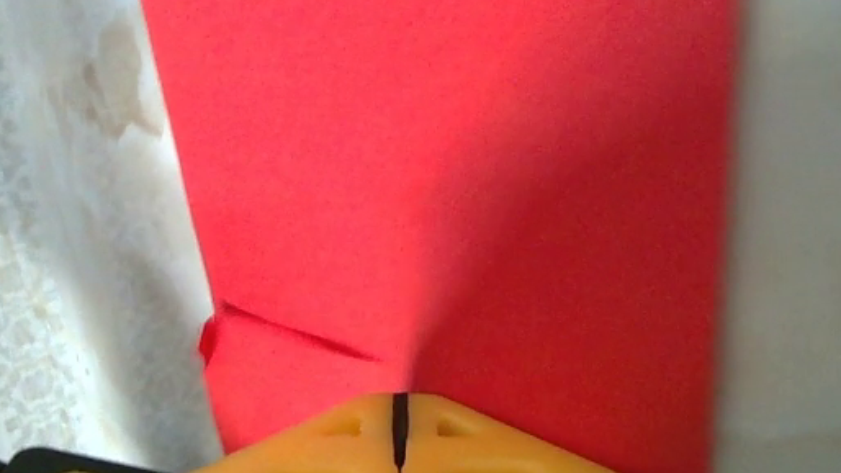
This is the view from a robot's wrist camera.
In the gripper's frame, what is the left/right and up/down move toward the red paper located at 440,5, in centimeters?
right 0.4 centimeters / up 5.9 centimeters
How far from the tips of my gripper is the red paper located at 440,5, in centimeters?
around 5.9 centimeters
